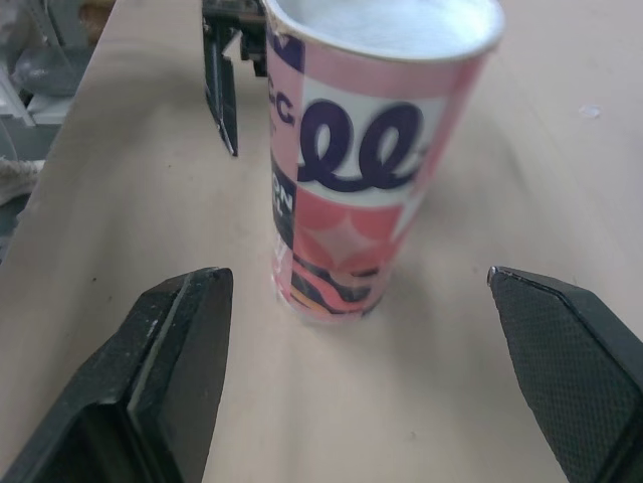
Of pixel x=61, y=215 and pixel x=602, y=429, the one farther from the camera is pixel x=61, y=215.
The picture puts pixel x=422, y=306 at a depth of 21.3 cm.
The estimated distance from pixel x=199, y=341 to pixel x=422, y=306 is 16.2 cm.
